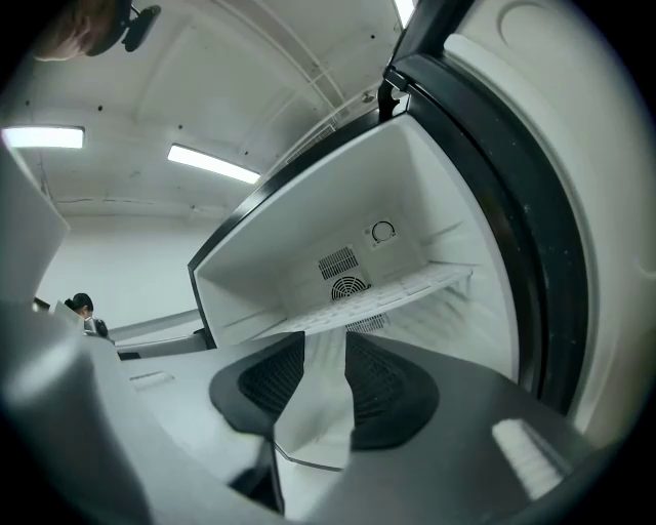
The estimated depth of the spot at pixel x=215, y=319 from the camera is 22.8 centimetres.
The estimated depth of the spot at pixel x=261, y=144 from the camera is 206.5 centimetres.
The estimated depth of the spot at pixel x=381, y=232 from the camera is 30.9 centimetres.
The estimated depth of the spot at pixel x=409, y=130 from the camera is 10.7 centimetres.
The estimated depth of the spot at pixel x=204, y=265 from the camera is 21.6 centimetres.
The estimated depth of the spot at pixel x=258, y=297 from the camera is 33.4 centimetres.
